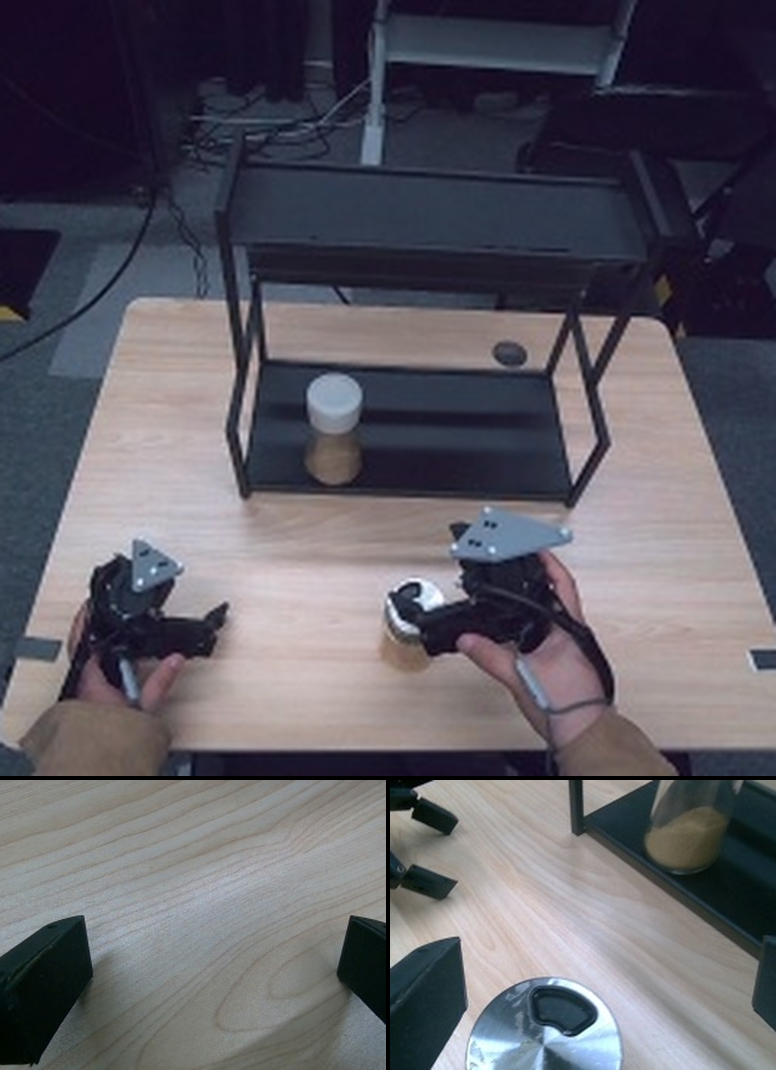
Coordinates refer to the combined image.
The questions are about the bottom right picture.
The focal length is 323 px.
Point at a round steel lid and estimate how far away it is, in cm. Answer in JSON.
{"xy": [543, 1042], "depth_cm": 10.4}
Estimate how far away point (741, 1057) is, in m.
0.20
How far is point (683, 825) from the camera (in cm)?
23.6
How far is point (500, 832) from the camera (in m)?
0.33
